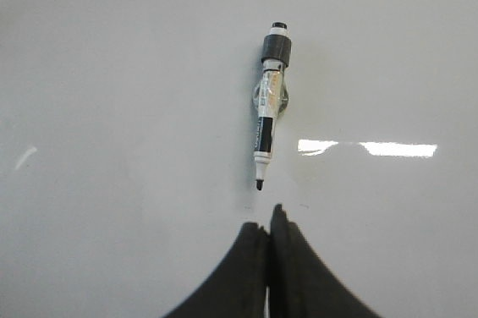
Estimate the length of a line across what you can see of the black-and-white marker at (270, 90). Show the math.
Actual size: about 12.1 cm
Opposite edges: (266, 169), (275, 23)
Apparent size = sqrt((275 - 266)^2 + (169 - 23)^2) = 146 px
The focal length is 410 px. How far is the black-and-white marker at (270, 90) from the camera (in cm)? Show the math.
Distance = focal length * actual size / apparent size = 410 * 12.1 / 146 = 34.0 cm
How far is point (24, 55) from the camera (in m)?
0.359
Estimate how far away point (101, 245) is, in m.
0.352
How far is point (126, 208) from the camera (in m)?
0.354
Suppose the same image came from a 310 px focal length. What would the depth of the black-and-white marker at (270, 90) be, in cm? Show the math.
Distance = focal length * actual size / apparent size = 310 * 12.1 / 146 = 25.7 cm
